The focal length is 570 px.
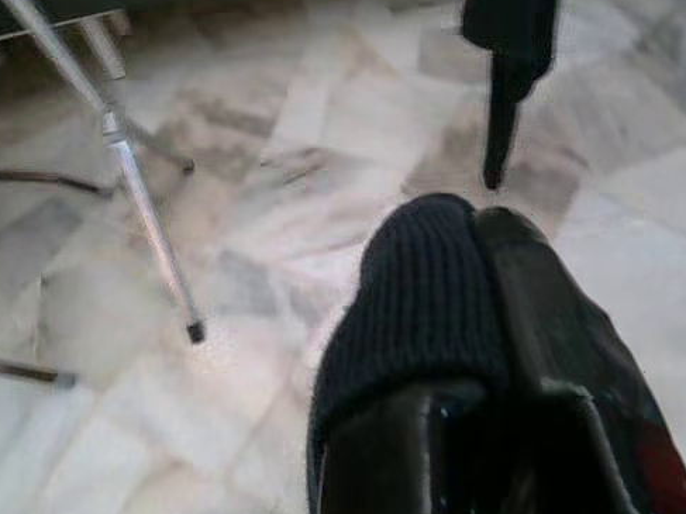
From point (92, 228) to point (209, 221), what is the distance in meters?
0.245

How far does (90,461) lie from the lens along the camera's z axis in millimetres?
838

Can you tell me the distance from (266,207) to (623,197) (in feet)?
2.109

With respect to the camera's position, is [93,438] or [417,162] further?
[417,162]

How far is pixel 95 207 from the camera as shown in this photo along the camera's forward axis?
1.182 m

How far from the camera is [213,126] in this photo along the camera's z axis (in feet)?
4.233

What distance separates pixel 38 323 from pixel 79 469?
301 mm

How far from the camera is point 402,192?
104.5 centimetres

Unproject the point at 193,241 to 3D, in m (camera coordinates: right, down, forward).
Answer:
(-0.278, -0.029, 1.071)

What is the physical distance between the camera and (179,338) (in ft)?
3.071

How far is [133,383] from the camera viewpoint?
2.952ft

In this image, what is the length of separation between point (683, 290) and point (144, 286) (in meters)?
0.885

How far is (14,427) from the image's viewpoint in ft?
2.942

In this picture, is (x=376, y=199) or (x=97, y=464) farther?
(x=376, y=199)

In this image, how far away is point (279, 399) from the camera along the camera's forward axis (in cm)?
83.7

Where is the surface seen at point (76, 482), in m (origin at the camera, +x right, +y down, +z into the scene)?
(-0.378, 0.320, 0.822)

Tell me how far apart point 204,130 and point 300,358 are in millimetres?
652

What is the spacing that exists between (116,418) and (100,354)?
0.127m

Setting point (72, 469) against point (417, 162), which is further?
point (417, 162)

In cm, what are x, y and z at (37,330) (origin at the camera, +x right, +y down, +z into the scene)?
(-52.7, 12.7, 100.2)

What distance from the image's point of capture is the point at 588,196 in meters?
0.958
